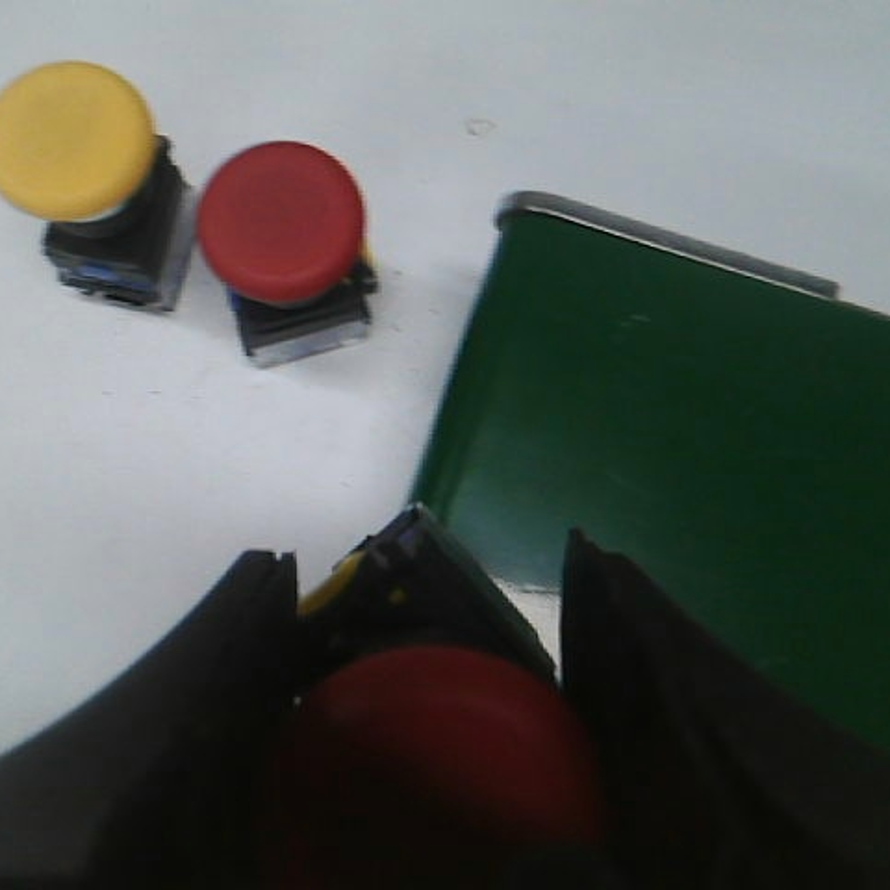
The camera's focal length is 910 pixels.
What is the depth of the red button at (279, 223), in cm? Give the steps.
Real size ≈ 3.7 cm
Edge pixels: (209, 259), (356, 185)
Apparent size = √((356 − 209)² + (259 − 185)²) = 165 px
Distance from the camera = focal length × real size ÷ apparent size = 910 × 3.7 ÷ 165 = 20.4 cm
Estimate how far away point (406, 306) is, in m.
0.282
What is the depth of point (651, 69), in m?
0.303
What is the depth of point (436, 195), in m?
0.289
